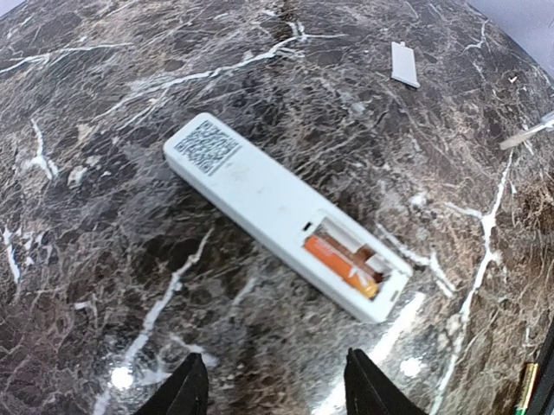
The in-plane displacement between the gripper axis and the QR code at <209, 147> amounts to 0.04 metres left and 0.05 metres up.
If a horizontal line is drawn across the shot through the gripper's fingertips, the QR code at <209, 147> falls above it.
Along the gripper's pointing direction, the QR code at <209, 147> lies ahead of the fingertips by 0.09 metres.
